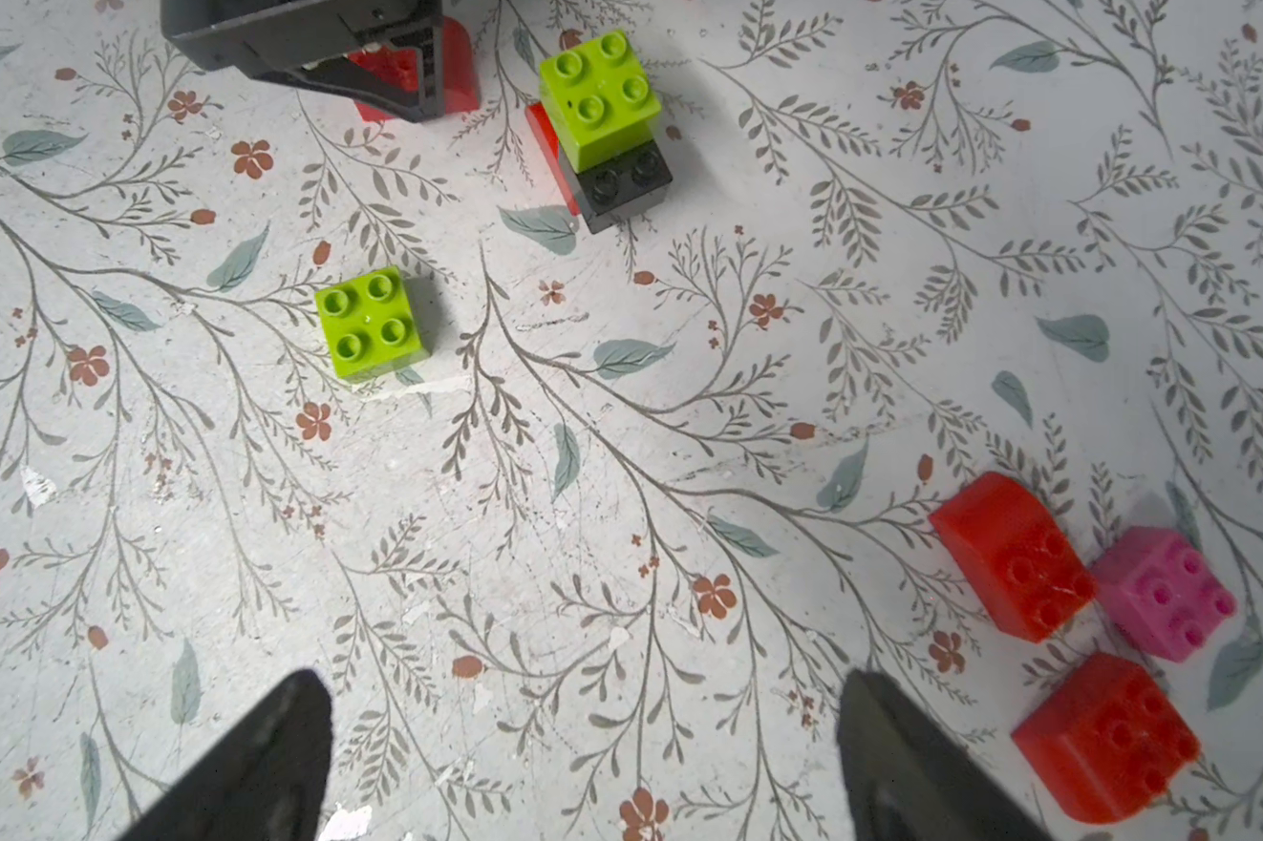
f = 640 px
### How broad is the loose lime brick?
31 millimetres

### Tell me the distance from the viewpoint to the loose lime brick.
234 millimetres

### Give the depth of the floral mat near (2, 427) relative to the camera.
239 millimetres

